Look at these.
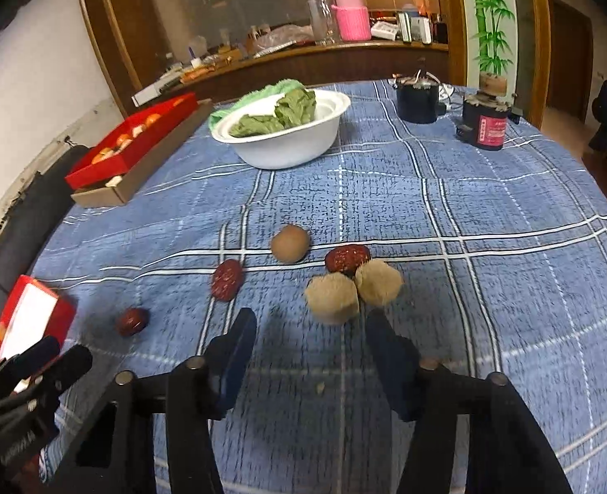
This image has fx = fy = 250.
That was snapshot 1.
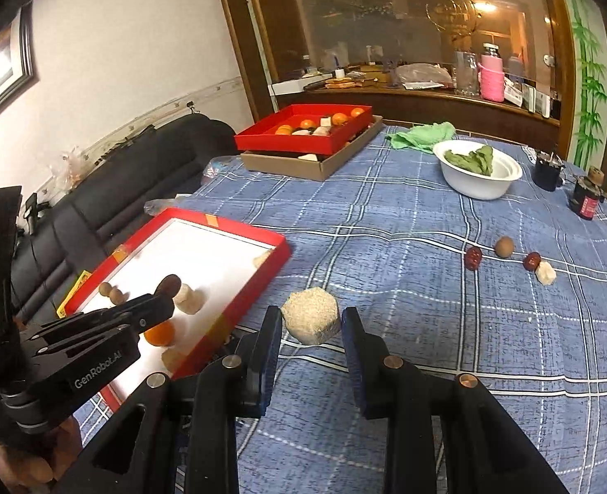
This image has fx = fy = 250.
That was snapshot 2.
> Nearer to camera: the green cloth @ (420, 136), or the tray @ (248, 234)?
The tray
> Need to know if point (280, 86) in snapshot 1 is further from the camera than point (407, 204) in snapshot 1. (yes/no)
Yes
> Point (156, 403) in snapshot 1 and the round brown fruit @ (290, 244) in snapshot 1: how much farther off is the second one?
10.4 cm
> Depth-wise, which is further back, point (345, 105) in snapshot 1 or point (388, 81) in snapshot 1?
Point (388, 81) in snapshot 1
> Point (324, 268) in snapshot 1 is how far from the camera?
16.4 cm
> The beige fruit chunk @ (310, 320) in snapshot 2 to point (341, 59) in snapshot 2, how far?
116.8 cm
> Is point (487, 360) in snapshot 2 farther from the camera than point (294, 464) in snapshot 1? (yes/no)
Yes
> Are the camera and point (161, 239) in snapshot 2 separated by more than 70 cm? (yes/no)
No
